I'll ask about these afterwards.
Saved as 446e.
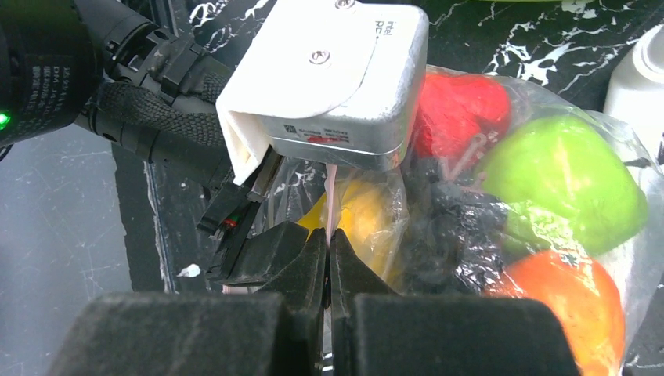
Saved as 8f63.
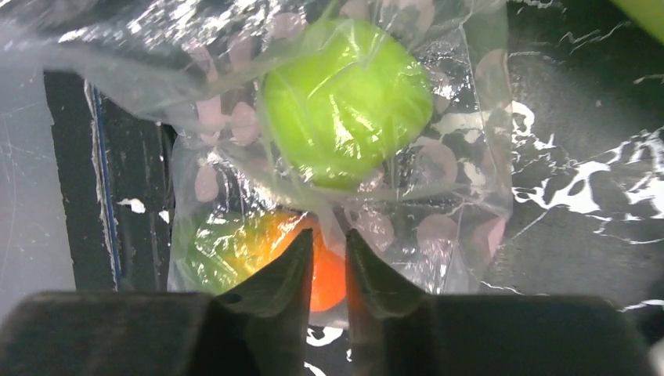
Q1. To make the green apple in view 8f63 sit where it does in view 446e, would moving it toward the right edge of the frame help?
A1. yes

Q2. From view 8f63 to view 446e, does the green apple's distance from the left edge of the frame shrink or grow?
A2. grow

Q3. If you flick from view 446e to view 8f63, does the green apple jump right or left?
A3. left

